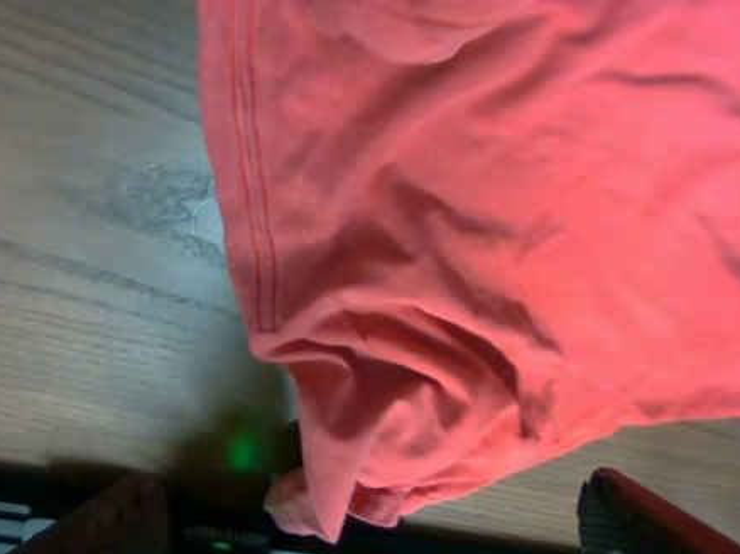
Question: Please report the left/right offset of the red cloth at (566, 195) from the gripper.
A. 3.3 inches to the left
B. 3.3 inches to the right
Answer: B.

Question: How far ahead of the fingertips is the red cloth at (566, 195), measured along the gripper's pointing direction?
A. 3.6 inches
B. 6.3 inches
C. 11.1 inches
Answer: B.

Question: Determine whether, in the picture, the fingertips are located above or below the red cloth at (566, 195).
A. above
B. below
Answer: B.

